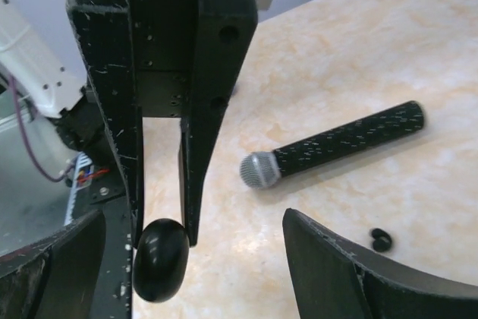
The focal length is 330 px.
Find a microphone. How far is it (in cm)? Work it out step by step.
Location: (391, 124)
Edges: (240, 176), (424, 115)
Size in pixels = sqrt((424 - 240)**2 + (176 - 115)**2) = 194 px
Real size ~ 23.1 cm
Depth = focal length * real size / size in pixels = 330 * 23.1 / 194 = 39.3 cm
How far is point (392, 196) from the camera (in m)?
0.38
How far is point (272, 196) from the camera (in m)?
0.44
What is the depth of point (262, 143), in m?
0.50
